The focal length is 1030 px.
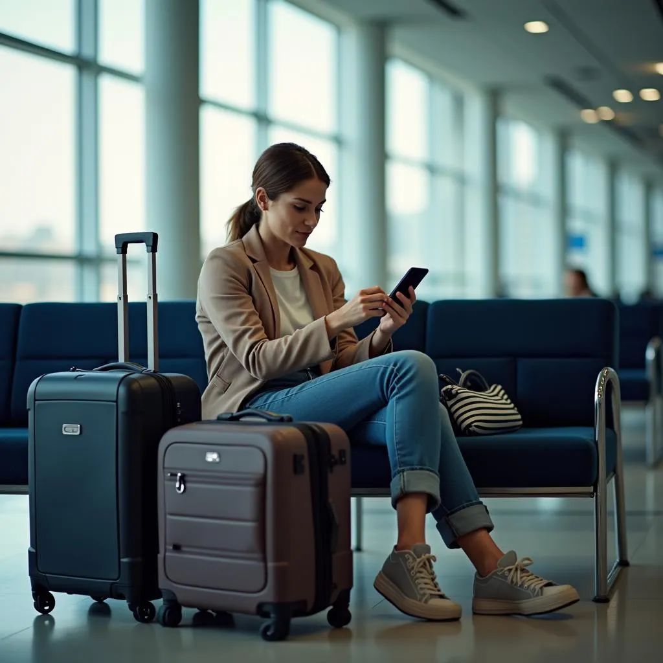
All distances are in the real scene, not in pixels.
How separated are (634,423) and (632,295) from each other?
17.3 meters

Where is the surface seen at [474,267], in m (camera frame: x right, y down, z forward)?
(1.78, -0.80, 12.77)

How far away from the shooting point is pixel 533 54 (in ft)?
35.4

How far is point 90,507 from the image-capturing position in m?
2.42

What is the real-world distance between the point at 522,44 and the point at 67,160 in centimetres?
576

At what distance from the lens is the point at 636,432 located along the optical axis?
22.3 ft

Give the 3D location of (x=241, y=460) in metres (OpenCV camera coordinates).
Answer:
(-0.19, 0.28, 2.21)

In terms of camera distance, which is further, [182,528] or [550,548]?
[550,548]

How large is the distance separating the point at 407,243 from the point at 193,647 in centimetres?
950

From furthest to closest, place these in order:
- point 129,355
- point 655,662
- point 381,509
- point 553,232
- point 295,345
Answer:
point 553,232 > point 381,509 > point 129,355 > point 295,345 > point 655,662

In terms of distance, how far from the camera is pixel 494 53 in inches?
426

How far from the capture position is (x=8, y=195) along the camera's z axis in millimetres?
5691

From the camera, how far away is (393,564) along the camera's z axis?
7.81ft

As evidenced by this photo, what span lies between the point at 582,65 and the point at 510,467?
9.67 m

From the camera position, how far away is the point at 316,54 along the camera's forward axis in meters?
9.08

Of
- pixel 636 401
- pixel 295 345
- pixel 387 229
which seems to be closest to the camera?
pixel 295 345

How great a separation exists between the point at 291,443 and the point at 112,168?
463 cm

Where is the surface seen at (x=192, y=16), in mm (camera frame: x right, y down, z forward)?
(-831, -1886, 6164)

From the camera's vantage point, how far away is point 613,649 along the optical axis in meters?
2.19

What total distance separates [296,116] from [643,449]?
4.33 metres

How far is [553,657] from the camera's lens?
6.97ft

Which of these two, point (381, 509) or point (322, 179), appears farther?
point (381, 509)

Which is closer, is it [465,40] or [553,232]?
[465,40]
